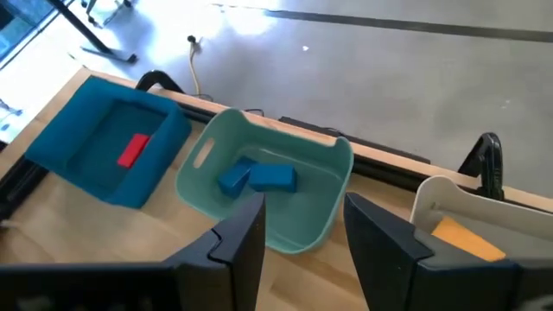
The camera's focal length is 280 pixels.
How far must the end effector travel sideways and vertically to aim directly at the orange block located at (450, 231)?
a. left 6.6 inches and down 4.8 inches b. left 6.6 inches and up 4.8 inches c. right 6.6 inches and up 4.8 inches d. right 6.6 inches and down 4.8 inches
d.
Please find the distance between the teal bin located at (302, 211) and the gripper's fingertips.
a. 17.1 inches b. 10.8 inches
b.
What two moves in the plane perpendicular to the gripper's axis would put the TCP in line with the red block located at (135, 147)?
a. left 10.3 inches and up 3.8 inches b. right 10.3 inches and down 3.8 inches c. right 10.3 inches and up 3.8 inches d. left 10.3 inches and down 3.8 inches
d.
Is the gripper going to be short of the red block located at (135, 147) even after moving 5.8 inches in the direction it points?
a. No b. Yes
b.
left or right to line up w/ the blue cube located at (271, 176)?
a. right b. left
b.
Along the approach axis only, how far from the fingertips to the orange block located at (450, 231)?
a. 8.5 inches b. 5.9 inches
b.
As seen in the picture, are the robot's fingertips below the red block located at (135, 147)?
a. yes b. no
a.
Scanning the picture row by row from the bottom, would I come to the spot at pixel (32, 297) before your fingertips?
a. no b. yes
b.
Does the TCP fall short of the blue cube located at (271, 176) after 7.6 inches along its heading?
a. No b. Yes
b.
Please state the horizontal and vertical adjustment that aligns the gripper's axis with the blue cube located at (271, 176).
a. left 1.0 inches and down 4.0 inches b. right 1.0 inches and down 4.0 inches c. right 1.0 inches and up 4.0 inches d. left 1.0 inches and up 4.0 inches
a.
